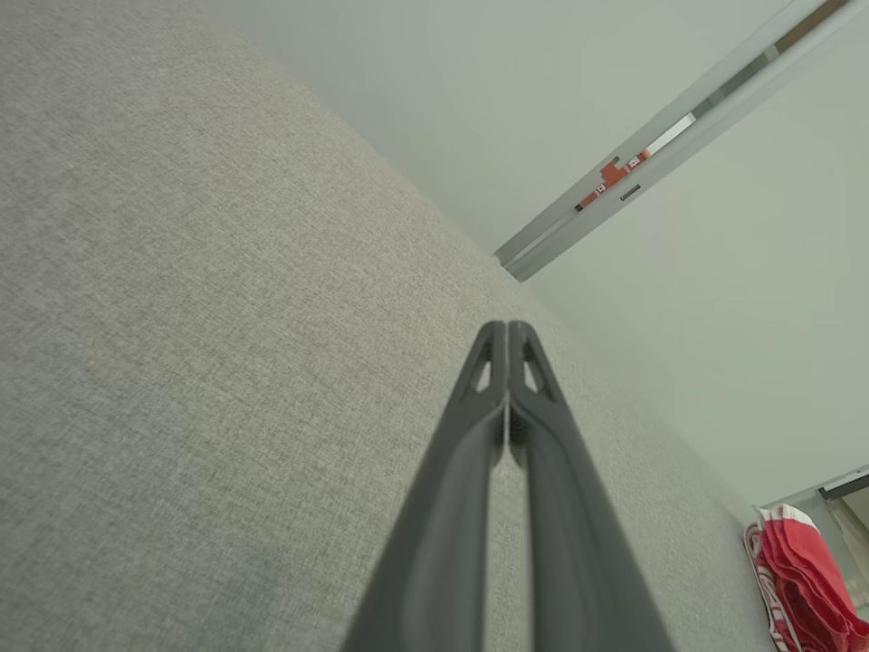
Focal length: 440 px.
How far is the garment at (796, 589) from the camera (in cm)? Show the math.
Physical span ≈ 8.8 cm
Endpoints: (765, 607), (838, 566)
Span in the image = sqrt((838 - 765)^2 + (607 - 566)^2) = 84 px
Distance = focal length * physical span / span in the image = 440 * 8.8 / 84 = 46.1 cm
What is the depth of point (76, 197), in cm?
17.2
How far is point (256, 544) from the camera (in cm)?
15.4
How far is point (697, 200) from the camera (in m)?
0.710
